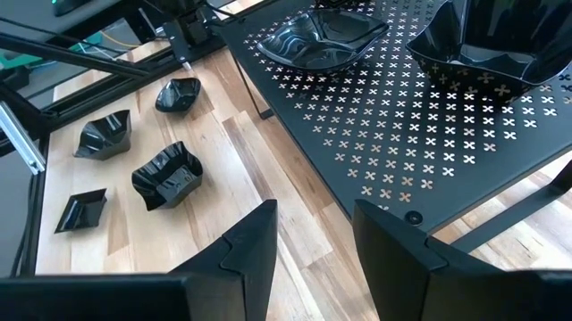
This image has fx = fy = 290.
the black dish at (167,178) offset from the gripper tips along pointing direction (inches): 11
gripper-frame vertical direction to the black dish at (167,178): down
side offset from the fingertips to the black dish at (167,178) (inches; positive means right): -8
